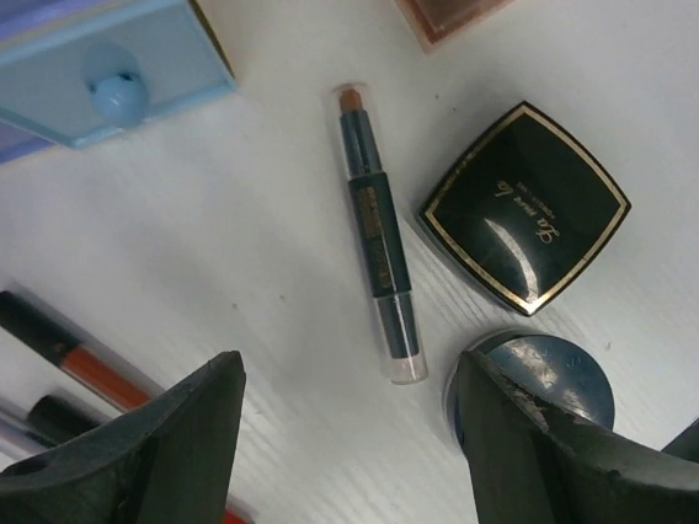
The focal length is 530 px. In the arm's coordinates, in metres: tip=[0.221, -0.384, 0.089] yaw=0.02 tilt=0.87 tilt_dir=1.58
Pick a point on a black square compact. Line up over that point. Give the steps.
Black square compact: pixel (527, 206)
Going straight down, the gripper lands at: (348, 337)
Error right in the image ≈ 0.070 m
Error up in the image ≈ 0.053 m
Image right, in the arm's axes = (cos(yaw), sin(yaw)) = (cos(0.02), sin(0.02)) = (1.000, 0.020)
Image up, in the arm's axes = (-sin(yaw), cos(yaw)) = (-0.020, 1.000)
Move = error right × image right + error up × image up = 0.070 × (1.000, 0.020) + 0.053 × (-0.020, 1.000) = (0.069, 0.054) m
Goal = tip + move = (0.221, -0.384) + (0.069, 0.054) = (0.290, -0.330) m
Distance to move = √(0.069² + 0.054²) = 0.088 m
Lined up already (within 0.02 m)? 0.088 ≥ 0.02, so no
